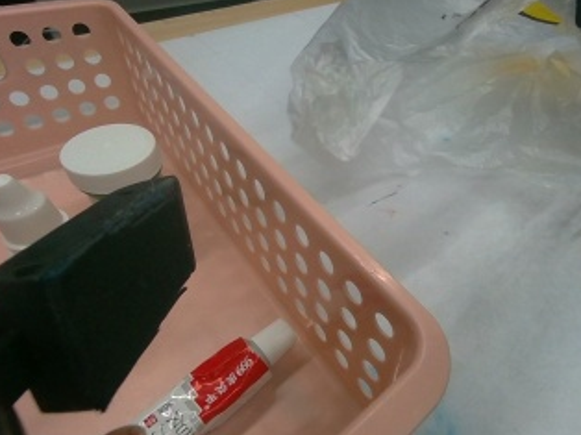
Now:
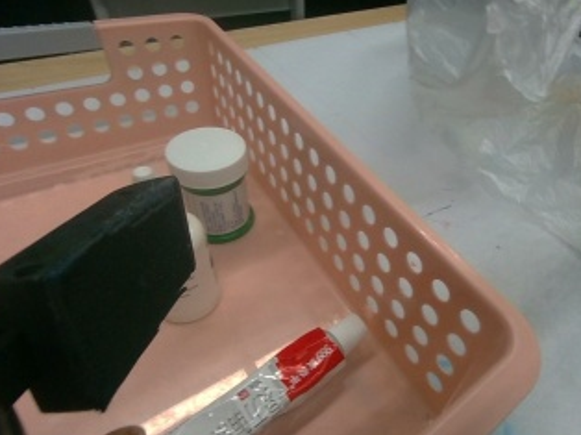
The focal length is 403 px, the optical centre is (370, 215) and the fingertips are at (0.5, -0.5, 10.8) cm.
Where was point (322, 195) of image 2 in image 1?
[239, 192]
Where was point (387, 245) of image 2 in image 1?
[300, 244]
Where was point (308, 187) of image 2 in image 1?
[226, 185]
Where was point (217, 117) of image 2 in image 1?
[141, 112]
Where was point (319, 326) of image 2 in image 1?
[241, 336]
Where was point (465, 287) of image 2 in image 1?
[373, 290]
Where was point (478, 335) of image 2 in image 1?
[392, 340]
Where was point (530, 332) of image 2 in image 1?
[440, 333]
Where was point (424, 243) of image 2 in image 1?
[331, 242]
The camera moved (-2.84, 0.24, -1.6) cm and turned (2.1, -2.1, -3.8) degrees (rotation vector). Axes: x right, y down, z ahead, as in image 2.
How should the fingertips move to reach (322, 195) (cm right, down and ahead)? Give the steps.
Match in image 1: (239, 192)
Lens distortion: small
With the camera's turn undone = (239, 192) rotated by (-2.1, 2.1, 3.8) degrees = (257, 199)
Disparity in x = 257 − 322 = -65 px
Pixels from centre = 257 − 370 = -113 px
Depth = (focal length × move right − pixels from centre × move ahead) / disparity = (403 × (-2.84) − (-113) × (-1.6)) / (-65) = (-1144.52 − 180.8) / (-65) = -1325.32 / (-65) = 20.4 cm
Right of the camera = (x − centre x) × depth / focal length = (322 − 370) × 20.4 / 403 = -2.4 cm
Down from the camera = (y − centre y) × depth / focal length = (195 − 215) × 20.4 / 403 = -1.0 cm
From the fingertips = (right, down, depth) − fingertips = (-2.4, -1.0, 20.4) − (0.5, -0.5, 10.8) = (-2.9, -0.5, 9.6) cm
Between the fingers? no
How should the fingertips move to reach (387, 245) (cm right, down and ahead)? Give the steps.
Match in image 1: (300, 244)
Lens distortion: small
With the camera's turn undone = (300, 244) rotated by (-2.1, 2.1, 3.8) degrees = (313, 254)
Disparity in x = 313 − 387 = -74 px
Pixels from centre = 313 − 370 = -57 px
Depth = (focal length × move right − pixels from centre × move ahead) / disparity = (403 × (-2.84) − (-57) × (-1.6)) / (-74) = (-1144.52 − 91.2) / (-74) = -1235.72 / (-74) = 16.7 cm
Right of the camera = (x − centre x) × depth / focal length = (387 − 370) × 16.7 / 403 = 0.7 cm
Down from the camera = (y − centre y) × depth / focal length = (245 − 215) × 16.7 / 403 = 1.2 cm
From the fingertips = (right, down, depth) − fingertips = (0.7, 1.2, 16.7) − (0.5, -0.5, 10.8) = (0.2, 1.7, 5.9) cm
Between the fingers? no
